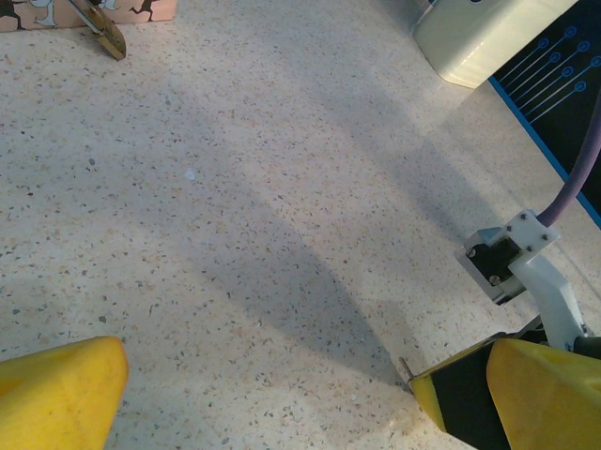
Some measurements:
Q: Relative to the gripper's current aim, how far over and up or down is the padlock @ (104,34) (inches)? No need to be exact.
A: Left by 6 inches, then up by 3 inches.
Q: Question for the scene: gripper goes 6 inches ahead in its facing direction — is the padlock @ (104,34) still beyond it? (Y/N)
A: Y.
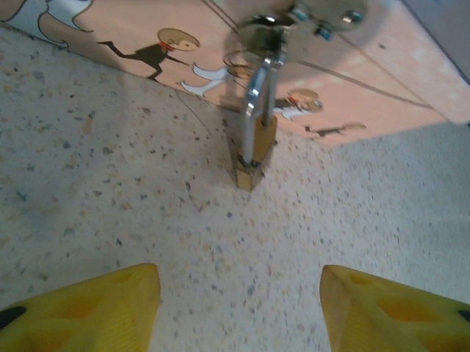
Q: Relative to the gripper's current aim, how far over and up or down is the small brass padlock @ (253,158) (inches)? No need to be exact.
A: Right by 0 inches, then up by 1 inch.
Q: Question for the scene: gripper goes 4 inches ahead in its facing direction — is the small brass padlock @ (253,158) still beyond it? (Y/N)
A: N.
